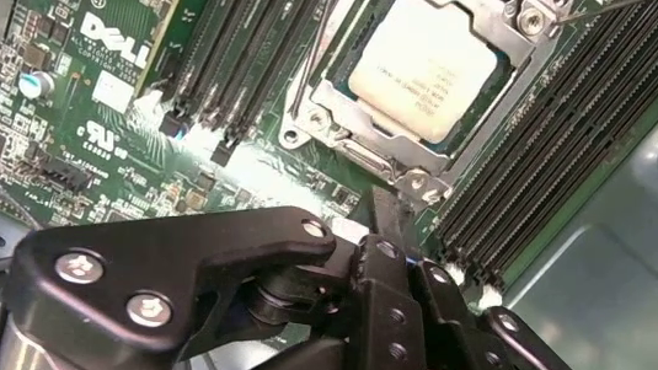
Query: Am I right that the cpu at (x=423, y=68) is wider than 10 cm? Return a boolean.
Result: false
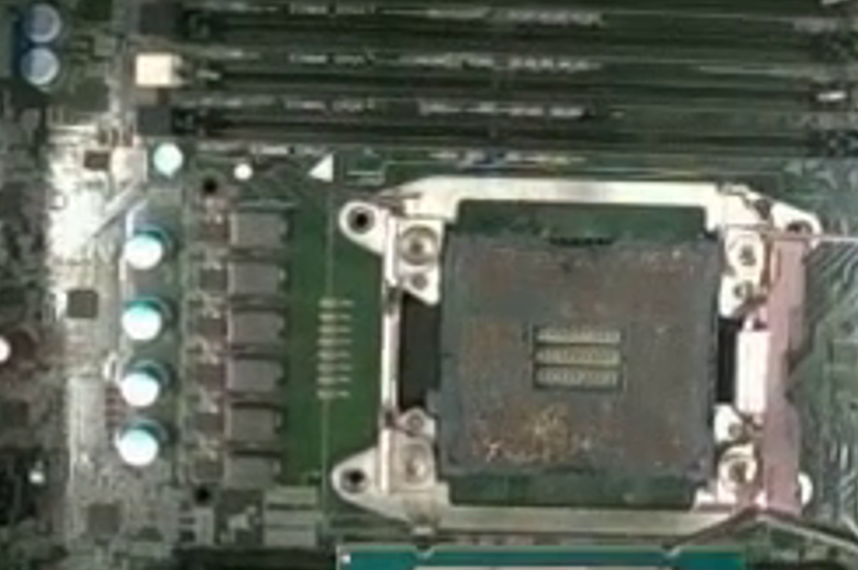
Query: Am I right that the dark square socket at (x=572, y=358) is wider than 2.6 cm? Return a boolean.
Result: true
